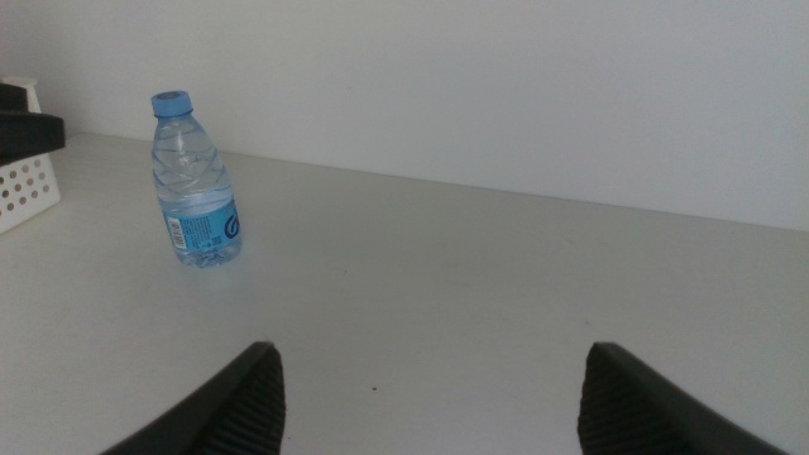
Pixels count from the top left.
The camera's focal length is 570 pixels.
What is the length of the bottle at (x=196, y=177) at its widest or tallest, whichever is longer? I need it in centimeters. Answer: 16.6 centimeters
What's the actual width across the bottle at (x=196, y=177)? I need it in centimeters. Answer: 6.4 centimeters
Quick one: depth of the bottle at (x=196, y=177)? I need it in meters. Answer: 0.519 meters
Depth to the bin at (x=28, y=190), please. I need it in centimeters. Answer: 65.0 centimeters
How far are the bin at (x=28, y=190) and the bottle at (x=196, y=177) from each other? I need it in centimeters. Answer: 27.0 centimeters
